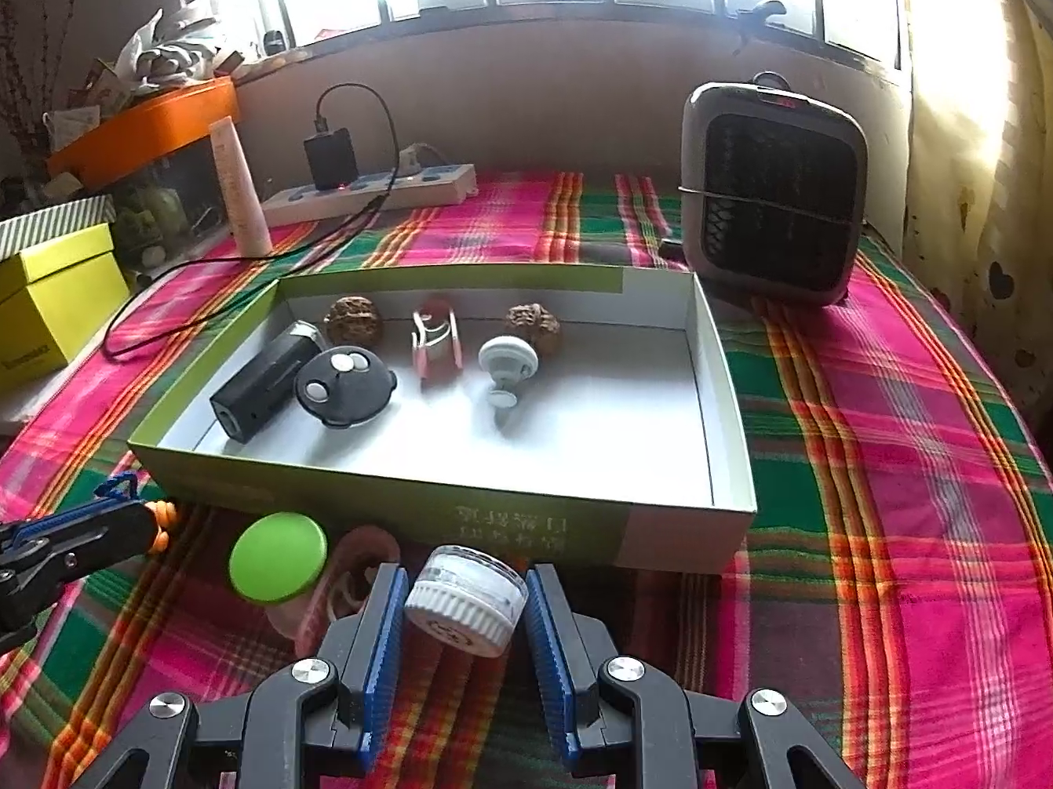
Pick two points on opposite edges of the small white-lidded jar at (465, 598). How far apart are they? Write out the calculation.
Actual size ~ 2.6 cm
Edges: (417, 576), (517, 623)
Apparent size = sqrt((517 - 417)**2 + (623 - 576)**2) = 110 px
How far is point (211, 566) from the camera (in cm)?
17.2
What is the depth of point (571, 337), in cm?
23.5
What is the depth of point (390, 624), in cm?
9.4
